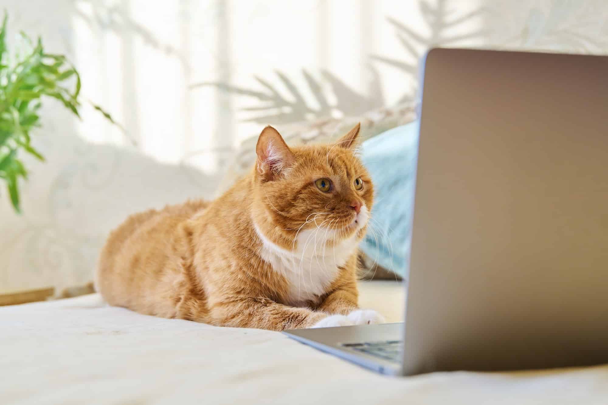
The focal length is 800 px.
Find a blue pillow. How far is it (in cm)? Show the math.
Pixel: (391, 196)
Edges: (388, 269), (394, 128)
Size in pixels = √((394 − 388)² + (269 − 128)²) = 141 px
True size ≈ 24.0 cm
Distance from the camera = focal length × true size / size in pixels = 800 × 24.0 / 141 = 136.2 cm
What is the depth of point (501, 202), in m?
0.698
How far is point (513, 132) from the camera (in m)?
0.696
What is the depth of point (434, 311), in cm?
69.6
